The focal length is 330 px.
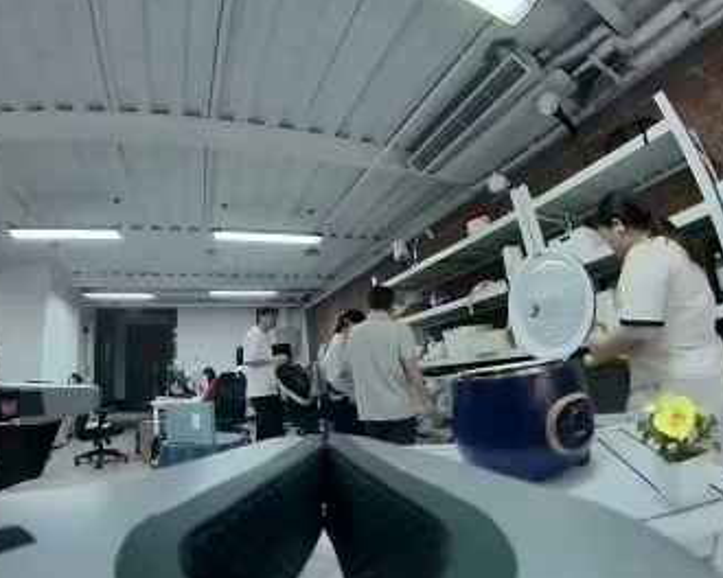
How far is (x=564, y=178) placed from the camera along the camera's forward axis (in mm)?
2244

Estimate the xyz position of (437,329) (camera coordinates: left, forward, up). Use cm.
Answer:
(-81.1, 351.8, -43.5)

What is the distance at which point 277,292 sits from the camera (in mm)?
5603

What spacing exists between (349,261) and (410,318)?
2698mm

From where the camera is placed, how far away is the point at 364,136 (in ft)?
8.599

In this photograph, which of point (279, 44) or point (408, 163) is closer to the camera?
point (279, 44)

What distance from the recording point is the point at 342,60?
6.003ft

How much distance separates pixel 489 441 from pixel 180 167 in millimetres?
3039

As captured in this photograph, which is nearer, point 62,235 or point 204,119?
point 204,119

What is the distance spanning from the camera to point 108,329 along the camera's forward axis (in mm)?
4537

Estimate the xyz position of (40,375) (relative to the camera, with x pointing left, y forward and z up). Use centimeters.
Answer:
(444.3, 333.5, -128.4)

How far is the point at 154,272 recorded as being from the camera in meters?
4.879

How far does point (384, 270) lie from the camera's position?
4.600 m

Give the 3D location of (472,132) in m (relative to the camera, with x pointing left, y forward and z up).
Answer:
(-0.847, 2.293, 1.163)

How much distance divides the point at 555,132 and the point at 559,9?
2.859 ft

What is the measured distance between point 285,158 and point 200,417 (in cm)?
219.8

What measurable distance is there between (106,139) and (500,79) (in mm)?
2713

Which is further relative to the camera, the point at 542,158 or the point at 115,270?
the point at 115,270

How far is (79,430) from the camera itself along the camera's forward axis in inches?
114.04

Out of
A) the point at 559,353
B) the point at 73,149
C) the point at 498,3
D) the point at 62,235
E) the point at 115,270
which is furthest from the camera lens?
the point at 115,270

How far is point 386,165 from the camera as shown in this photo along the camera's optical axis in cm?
274.6

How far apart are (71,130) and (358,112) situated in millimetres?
2098

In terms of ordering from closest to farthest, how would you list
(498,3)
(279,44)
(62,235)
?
1. (498,3)
2. (279,44)
3. (62,235)
